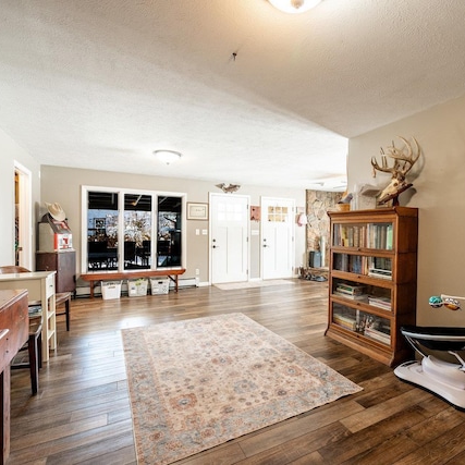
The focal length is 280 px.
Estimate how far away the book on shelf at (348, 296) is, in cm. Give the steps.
Endpoints: (333, 294), (368, 298)
True span ≈ 35.6 cm
Span in the image = √((368 - 333)² + (298 - 294)²) = 35 px
Distance from the camera = focal length × true span / span in the image = 280 × 35.6 / 35 = 284.8 cm
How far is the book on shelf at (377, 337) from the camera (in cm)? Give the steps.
Endpoints: (364, 331), (390, 341)
True span ≈ 26.9 cm
Span in the image = √((390 - 364)² + (341 - 331)²) = 28 px
Distance from the camera = focal length × true span / span in the image = 280 × 26.9 / 28 = 269.0 cm
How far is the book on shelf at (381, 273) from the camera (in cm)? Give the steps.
Endpoints: (368, 271), (392, 275)
True span ≈ 22.8 cm
Span in the image = √((392 - 368)² + (275 - 271)²) = 24 px
Distance from the camera = focal length × true span / span in the image = 280 × 22.8 / 24 = 266.0 cm
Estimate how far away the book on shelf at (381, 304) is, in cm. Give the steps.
Endpoints: (368, 299), (391, 305)
True span ≈ 22.8 cm
Span in the image = √((391 - 368)² + (305 - 299)²) = 24 px
Distance from the camera = focal length × true span / span in the image = 280 × 22.8 / 24 = 266.0 cm
